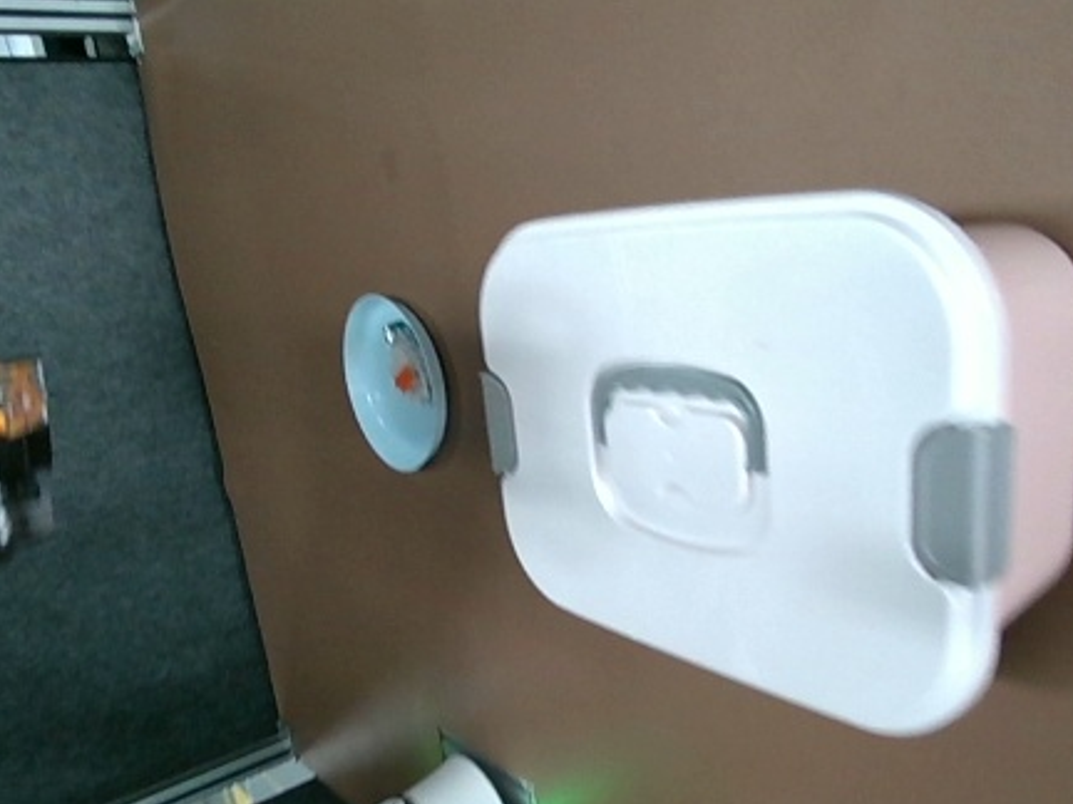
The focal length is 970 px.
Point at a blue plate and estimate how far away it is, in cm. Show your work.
Pixel: (391, 361)
Opposite edges: (367, 297), (423, 464)
Apparent size = √((423 − 367)² + (464 − 297)²) = 176 px
Physical size ≈ 18.2 cm
Depth = focal length × physical size / apparent size = 970 × 18.2 / 176 = 100.3 cm
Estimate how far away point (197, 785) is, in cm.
159.9
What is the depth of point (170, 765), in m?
1.639
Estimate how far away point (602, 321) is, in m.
0.507
